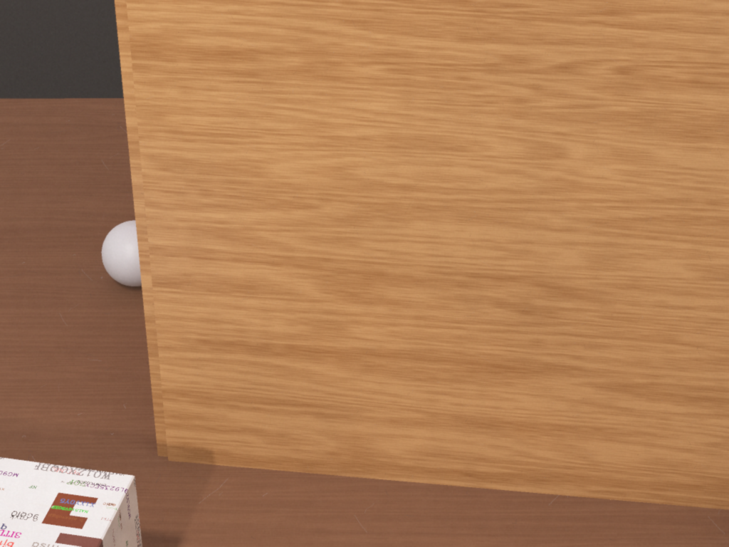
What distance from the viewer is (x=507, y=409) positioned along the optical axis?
1.022m

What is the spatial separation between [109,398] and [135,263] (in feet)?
0.361

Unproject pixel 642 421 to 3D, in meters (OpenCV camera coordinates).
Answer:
(0.150, 0.080, 1.013)

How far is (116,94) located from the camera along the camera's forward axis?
2.862 m

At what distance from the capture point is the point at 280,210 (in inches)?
38.31

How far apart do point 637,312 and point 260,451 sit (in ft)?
0.770

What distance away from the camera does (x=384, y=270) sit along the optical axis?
984 mm

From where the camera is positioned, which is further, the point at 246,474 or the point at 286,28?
the point at 246,474

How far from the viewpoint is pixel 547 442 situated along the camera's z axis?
1.030 meters

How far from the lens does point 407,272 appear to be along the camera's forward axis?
38.68 inches

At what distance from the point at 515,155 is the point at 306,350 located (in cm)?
17.0

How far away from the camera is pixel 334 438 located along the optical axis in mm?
1052

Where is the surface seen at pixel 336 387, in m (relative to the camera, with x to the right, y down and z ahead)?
(-0.015, 0.062, 1.031)

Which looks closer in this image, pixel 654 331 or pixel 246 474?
pixel 654 331

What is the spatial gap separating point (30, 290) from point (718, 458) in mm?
469

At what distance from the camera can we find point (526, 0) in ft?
2.910

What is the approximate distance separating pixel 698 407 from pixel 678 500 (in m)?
0.066

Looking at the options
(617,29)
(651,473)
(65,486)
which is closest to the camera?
(617,29)

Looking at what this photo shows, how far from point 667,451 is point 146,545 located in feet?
0.943

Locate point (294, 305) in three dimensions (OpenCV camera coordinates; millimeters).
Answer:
(-38, 17, 1005)

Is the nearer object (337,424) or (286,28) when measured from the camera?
(286,28)

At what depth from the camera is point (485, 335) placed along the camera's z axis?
0.997 metres

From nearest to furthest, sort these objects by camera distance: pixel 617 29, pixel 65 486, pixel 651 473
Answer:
pixel 617 29 < pixel 65 486 < pixel 651 473
